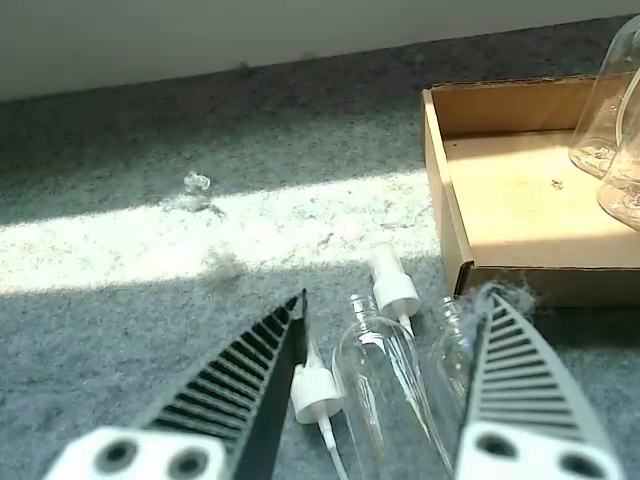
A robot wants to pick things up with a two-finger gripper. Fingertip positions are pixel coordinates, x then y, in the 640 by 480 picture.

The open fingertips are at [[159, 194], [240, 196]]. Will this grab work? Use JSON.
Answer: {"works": true}

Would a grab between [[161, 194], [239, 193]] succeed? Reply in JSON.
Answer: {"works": true}

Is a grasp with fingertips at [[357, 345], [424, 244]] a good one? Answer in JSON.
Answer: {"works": false, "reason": "blocked"}

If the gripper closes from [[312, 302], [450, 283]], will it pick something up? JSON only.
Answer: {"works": false, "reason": "blocked"}

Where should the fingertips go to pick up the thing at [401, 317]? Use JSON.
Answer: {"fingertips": [[368, 239], [422, 355]]}

